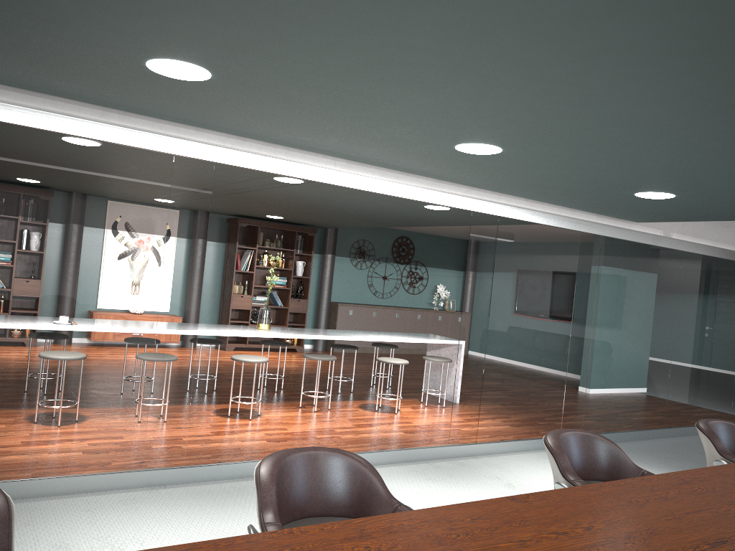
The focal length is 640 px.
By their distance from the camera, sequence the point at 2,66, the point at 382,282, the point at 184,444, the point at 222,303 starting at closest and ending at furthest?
the point at 2,66 → the point at 184,444 → the point at 222,303 → the point at 382,282

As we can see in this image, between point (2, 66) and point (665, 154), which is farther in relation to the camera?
point (665, 154)

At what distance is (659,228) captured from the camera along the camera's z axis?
5.98m

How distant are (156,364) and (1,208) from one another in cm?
113

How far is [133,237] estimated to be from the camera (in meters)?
3.49

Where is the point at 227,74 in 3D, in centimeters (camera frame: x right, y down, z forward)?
(-55, -78, 249)

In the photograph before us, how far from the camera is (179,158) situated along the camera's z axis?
3607 mm

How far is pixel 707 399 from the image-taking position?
6.76 meters

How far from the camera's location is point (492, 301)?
4.98 meters

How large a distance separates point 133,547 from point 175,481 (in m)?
0.83

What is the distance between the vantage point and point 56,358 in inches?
130

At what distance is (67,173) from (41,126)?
25 centimetres

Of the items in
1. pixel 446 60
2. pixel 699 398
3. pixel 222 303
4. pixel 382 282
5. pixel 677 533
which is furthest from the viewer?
pixel 382 282

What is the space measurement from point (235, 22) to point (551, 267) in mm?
3974

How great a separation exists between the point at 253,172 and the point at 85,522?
285 cm

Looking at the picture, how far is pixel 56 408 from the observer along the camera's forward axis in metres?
3.32

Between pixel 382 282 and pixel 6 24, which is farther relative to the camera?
pixel 382 282

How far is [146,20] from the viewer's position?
6.55 ft

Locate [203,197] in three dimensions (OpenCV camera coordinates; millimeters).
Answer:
(-952, -452, 3697)

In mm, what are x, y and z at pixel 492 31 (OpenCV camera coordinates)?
(355, -695, 1816)

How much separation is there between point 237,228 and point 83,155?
20.1 feet

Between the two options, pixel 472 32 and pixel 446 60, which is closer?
pixel 472 32

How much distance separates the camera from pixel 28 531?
2878 mm
